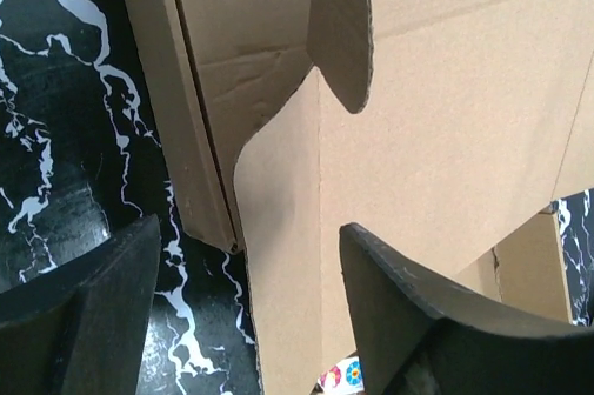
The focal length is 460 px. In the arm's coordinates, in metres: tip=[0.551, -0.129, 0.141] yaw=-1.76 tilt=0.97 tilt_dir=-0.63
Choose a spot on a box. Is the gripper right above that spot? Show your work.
Box: at (458, 9)
Where the gripper would land: (251, 226)
Error right in the picture ~ 0.101 m
Error up in the picture ~ 0.086 m
Picture right, in the arm's axes = (cos(yaw), sin(yaw)) = (cos(-1.76), sin(-1.76)) = (-0.188, -0.982)
Picture up, in the arm's axes = (-sin(yaw), cos(yaw)) = (0.982, -0.188)
Move = error right * picture right + error up * picture up = 0.101 * (-0.188, -0.982) + 0.086 * (0.982, -0.188) = (0.065, -0.115) m
New position = tip + move = (0.551, -0.129) + (0.065, -0.115) = (0.616, -0.244) m
Length of the move = sqrt(0.065**2 + (-0.115)**2) = 0.132 m
Lined up (within 0.02 m)? 0.132 >= 0.02, so no
